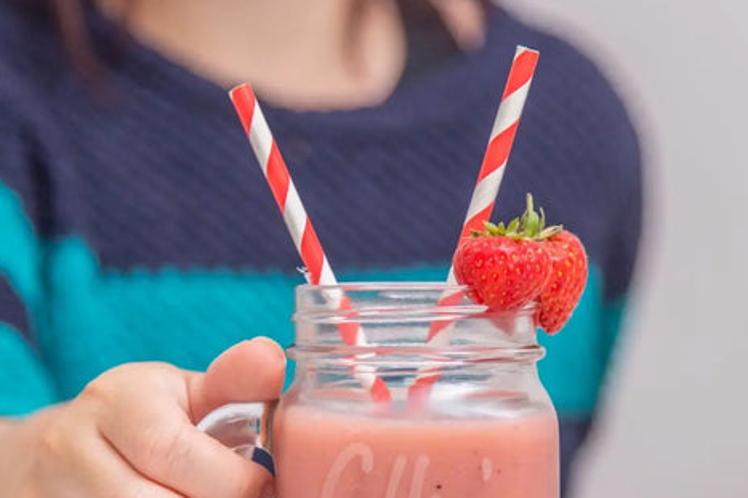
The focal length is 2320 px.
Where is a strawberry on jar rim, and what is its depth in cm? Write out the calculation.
Pixel: (524, 268)
Edge pixels: (455, 250), (585, 282)
Size in the image = √((585 − 455)² + (282 − 250)²) = 134 px
Physical size ≈ 3.6 cm
Distance = focal length × physical size ÷ size in the image = 2320 × 3.6 ÷ 134 = 62.3 cm
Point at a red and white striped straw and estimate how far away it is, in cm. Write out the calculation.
Pixel: (487, 181)
Edge pixels: (420, 386), (529, 50)
Size in the image = √((529 − 420)² + (386 − 50)²) = 353 px
Physical size ≈ 9.9 cm
Distance = focal length × physical size ÷ size in the image = 2320 × 9.9 ÷ 353 = 65.1 cm
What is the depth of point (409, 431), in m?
0.61
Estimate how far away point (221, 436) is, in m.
0.67
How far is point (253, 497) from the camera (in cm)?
65.3
